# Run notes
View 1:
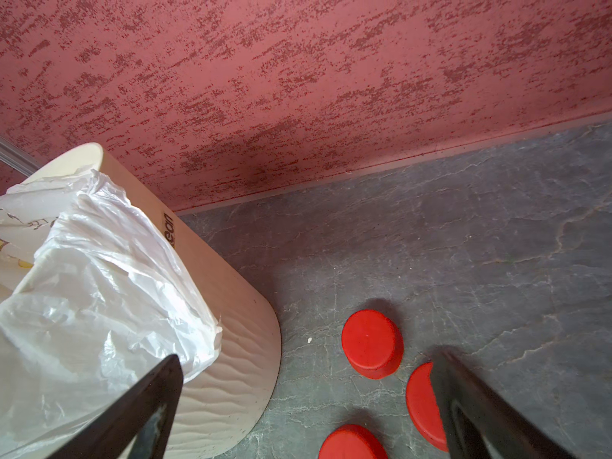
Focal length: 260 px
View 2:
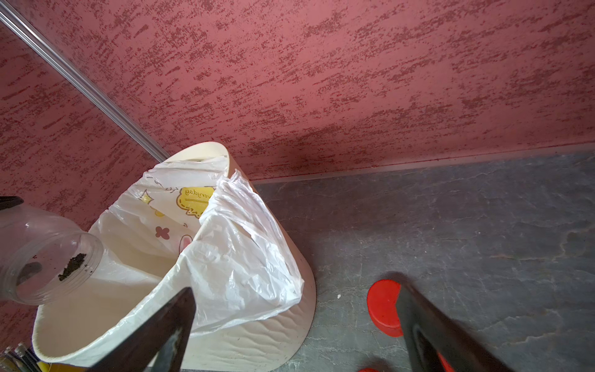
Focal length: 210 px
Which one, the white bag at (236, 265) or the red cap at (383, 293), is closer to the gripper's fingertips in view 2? the white bag
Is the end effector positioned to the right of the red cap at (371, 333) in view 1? no
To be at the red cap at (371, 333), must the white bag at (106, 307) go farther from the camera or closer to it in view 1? farther
